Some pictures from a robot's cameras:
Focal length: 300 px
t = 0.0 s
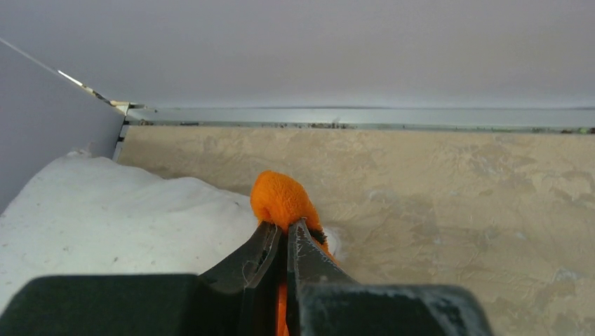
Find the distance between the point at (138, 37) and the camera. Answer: 32.0 cm
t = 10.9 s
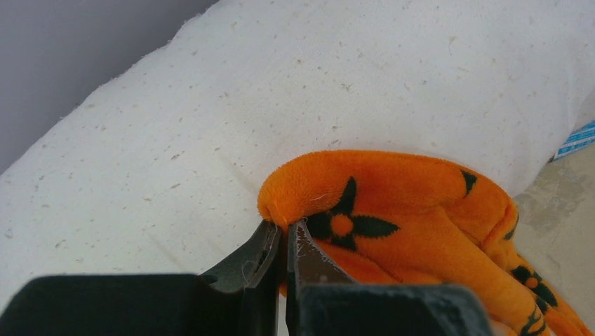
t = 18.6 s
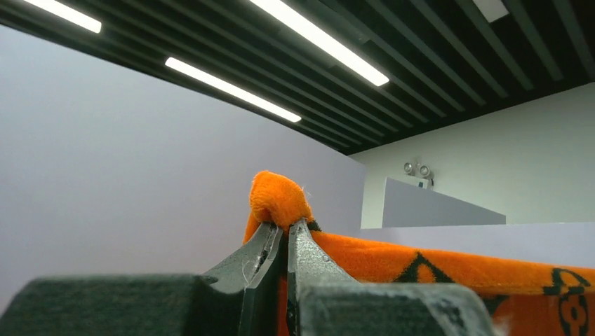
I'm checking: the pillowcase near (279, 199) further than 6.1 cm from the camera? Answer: Yes
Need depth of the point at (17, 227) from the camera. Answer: 61.9 cm
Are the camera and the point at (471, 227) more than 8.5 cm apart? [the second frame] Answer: Yes
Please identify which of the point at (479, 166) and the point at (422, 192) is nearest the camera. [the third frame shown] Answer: The point at (422, 192)
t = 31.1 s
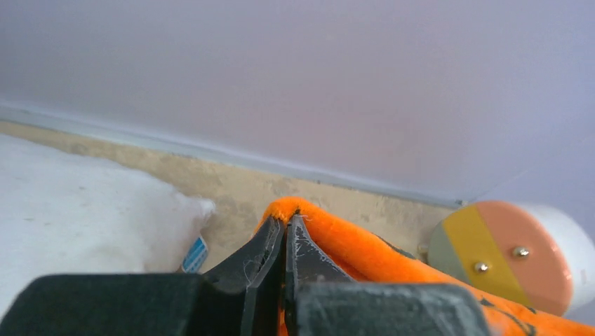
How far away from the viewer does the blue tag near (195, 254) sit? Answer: 42.6 cm
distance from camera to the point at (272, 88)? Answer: 48.2 cm
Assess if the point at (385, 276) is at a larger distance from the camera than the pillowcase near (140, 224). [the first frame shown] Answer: Yes
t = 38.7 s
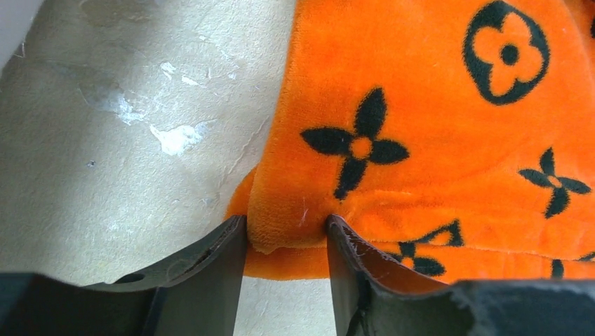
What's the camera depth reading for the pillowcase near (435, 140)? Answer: 16.9 cm
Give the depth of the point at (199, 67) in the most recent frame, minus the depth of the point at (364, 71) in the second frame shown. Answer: -2.3 cm
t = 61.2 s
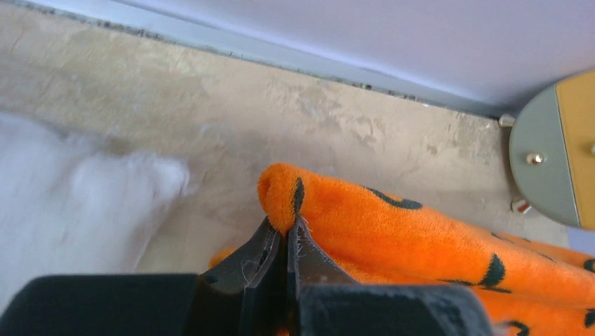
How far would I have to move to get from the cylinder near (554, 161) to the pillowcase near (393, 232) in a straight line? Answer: 44.9 cm
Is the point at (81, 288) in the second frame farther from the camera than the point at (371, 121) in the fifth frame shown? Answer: No
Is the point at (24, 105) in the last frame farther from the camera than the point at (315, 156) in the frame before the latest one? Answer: Yes
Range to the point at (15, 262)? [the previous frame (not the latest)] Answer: 13.5 cm
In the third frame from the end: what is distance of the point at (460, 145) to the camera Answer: 66.3 cm
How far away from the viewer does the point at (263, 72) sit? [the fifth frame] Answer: 15.4 cm
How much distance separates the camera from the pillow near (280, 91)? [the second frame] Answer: 16.6 cm
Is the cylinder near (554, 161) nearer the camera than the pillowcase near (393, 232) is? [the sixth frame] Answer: No
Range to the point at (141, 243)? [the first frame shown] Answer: 22.3 cm
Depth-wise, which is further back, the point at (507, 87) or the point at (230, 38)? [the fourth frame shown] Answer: The point at (507, 87)
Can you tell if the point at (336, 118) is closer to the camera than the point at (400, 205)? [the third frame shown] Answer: No
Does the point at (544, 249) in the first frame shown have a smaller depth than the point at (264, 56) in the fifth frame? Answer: No
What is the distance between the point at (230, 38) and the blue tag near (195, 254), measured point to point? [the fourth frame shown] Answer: 30.3 cm
